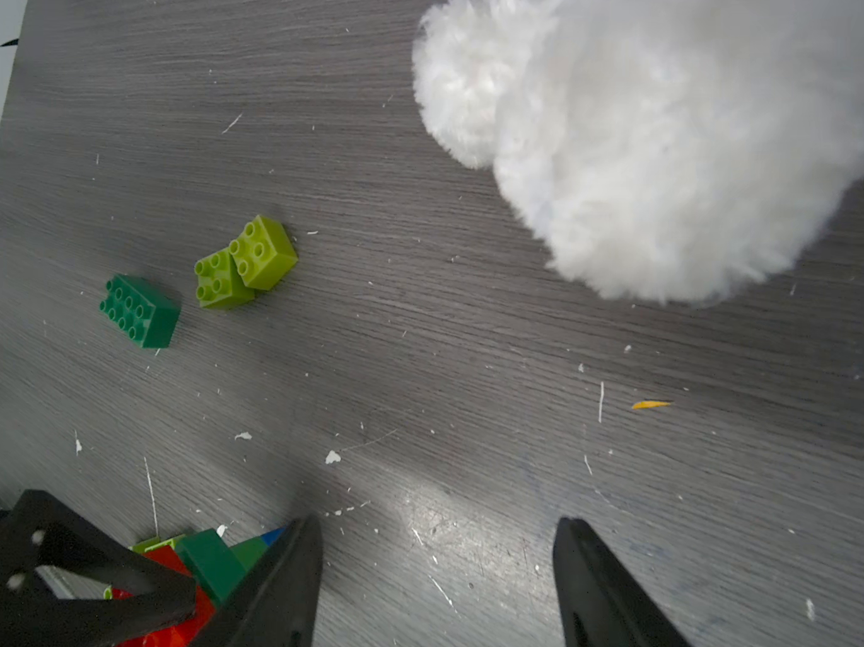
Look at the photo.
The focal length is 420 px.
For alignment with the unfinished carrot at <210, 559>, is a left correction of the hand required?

yes

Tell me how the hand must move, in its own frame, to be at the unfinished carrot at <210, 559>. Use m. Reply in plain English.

The hand-frame displacement from the fingertips to the unfinished carrot at <210, 559> is 0.114 m to the left, 0.109 m down and 0.066 m forward.

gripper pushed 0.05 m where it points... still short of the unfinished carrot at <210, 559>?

yes

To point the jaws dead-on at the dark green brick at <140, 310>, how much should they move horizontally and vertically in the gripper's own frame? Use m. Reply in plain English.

To center the dark green brick at <140, 310> on the tool axis, the gripper moves 0.230 m to the left and 0.063 m down.

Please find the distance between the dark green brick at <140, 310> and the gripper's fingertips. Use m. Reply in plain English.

From the end effector fingertips to the dark green brick at <140, 310> it is 0.321 m.

